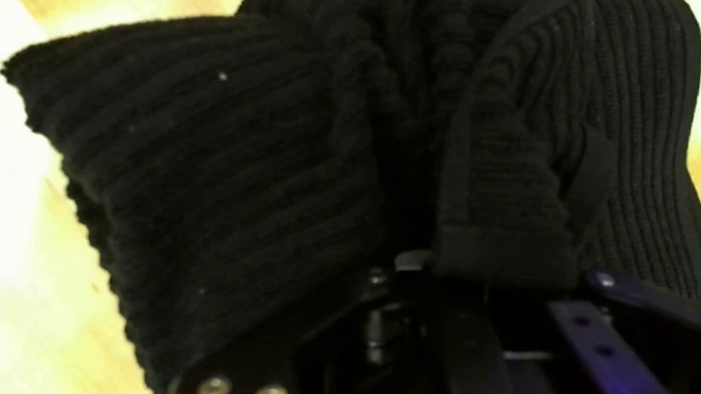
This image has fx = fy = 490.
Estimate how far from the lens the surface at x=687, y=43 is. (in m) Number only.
0.187

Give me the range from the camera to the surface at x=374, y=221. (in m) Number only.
0.125

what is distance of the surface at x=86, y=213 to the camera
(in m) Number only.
0.129

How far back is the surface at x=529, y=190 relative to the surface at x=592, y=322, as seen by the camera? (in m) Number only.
0.020

